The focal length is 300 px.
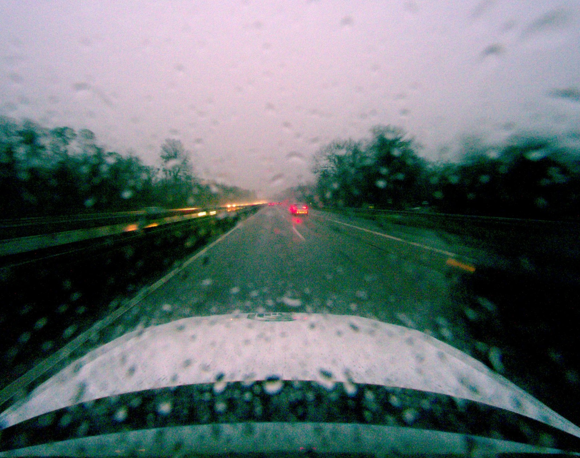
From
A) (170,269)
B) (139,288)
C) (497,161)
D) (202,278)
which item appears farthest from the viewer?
(497,161)

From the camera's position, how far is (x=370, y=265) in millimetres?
7308

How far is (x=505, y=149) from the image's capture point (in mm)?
22463

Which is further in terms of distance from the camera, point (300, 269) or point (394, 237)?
point (394, 237)

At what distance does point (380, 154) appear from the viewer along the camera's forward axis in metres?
59.6

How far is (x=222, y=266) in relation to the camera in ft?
23.0

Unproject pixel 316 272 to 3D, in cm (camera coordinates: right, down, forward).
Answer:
(55, 91, 660)

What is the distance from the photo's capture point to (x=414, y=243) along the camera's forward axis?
11.4 meters

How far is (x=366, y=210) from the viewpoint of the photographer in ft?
103

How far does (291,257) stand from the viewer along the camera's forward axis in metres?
8.23

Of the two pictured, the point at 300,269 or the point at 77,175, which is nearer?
the point at 300,269

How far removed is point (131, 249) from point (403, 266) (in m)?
6.90

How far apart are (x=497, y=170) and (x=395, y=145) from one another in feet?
117

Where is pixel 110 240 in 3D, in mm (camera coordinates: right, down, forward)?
(-3758, 244, 5948)

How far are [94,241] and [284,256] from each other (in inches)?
188

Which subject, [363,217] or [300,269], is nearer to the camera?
[300,269]

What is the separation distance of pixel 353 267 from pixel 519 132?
69.5ft

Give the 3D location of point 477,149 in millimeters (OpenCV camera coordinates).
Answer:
(15937, -6798, 26058)

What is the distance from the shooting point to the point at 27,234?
164 inches

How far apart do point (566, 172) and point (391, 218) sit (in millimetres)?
10896

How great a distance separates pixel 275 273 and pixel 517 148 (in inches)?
956

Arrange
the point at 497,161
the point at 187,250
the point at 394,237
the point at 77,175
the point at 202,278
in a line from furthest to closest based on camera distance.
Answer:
1. the point at 77,175
2. the point at 497,161
3. the point at 394,237
4. the point at 187,250
5. the point at 202,278

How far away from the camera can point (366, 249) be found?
9.60 meters
